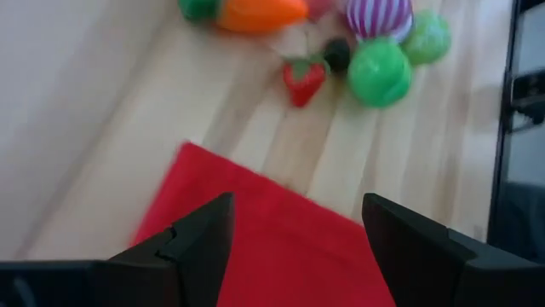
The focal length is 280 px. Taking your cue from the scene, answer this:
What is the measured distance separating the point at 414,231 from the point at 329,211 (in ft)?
0.538

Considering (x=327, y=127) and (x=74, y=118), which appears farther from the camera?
(x=327, y=127)

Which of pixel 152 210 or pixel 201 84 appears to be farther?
pixel 201 84

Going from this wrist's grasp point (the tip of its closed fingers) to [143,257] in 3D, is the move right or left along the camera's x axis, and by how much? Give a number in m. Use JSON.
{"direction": "left", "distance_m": 0.038}

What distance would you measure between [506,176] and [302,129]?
332 millimetres

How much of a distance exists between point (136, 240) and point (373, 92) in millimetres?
207

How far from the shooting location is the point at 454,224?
31.9 cm

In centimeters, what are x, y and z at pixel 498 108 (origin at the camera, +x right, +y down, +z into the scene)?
(35.2, -7.5, 42.9)

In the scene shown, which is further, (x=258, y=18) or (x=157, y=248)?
(x=258, y=18)

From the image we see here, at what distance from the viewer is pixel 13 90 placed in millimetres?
165

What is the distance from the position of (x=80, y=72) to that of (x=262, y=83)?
0.435 feet

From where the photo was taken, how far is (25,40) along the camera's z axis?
0.556 ft

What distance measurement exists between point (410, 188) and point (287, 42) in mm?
199

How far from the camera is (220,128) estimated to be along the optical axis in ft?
0.711

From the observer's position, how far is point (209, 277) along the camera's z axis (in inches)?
3.08

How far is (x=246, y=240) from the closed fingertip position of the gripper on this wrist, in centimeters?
10.3

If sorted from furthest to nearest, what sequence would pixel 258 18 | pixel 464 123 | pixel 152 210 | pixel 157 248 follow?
pixel 464 123 → pixel 258 18 → pixel 152 210 → pixel 157 248

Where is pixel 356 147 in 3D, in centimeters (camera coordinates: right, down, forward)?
(8.0, -0.9, 27.3)

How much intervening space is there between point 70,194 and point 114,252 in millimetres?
45

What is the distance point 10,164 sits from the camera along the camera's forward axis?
0.520 ft

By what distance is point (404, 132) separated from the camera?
1.014ft

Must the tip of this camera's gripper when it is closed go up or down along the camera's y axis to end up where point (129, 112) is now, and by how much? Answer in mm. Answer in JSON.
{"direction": "up", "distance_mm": 49}

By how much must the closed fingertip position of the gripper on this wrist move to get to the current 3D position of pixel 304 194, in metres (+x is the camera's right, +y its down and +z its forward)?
(0.015, 0.013, 0.127)

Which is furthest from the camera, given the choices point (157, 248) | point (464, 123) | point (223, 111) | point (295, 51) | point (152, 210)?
point (464, 123)

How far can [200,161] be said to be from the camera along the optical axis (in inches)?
7.66

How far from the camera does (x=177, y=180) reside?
7.11 inches

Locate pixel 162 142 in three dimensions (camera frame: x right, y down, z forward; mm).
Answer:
(-80, -10, 196)
